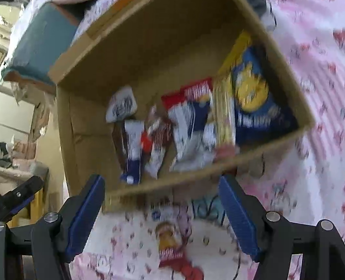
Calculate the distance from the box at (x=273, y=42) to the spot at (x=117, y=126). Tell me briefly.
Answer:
About 264 mm.
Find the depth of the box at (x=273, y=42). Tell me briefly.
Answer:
About 119 mm.
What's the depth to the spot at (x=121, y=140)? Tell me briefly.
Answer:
Close to 310 mm.
